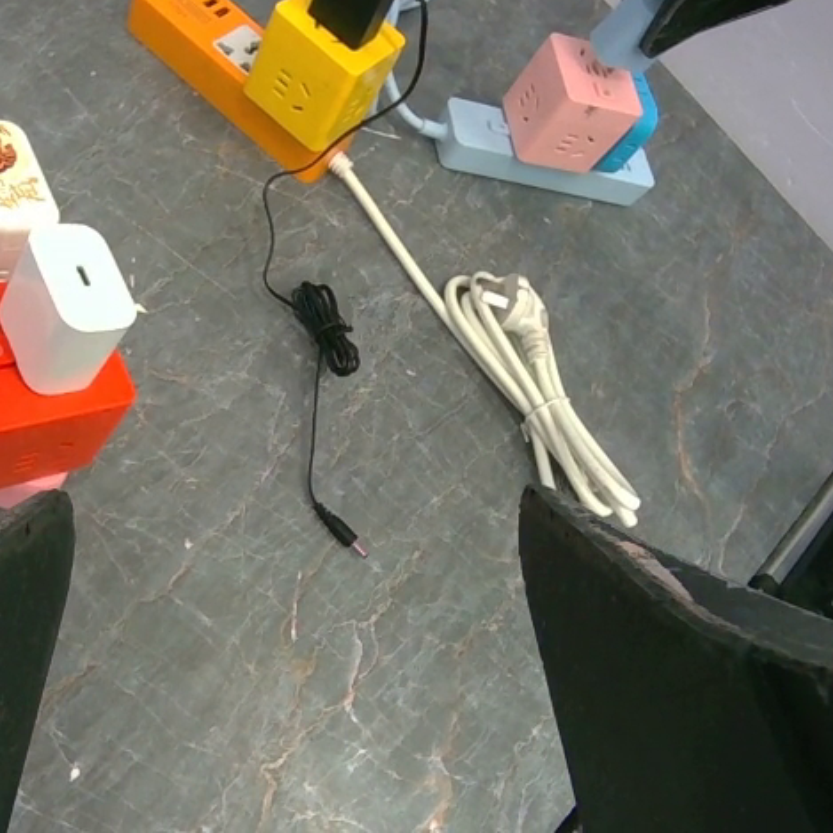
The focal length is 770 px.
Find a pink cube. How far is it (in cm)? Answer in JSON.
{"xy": [571, 103], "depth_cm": 47.5}
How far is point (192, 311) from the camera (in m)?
0.414
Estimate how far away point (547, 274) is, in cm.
52.6
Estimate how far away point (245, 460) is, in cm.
38.9
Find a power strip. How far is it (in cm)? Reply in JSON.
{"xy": [189, 23], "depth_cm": 46.3}
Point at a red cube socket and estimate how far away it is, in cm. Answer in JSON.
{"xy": [16, 434], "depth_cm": 26.4}
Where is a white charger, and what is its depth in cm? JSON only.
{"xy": [68, 301], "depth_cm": 24.3}
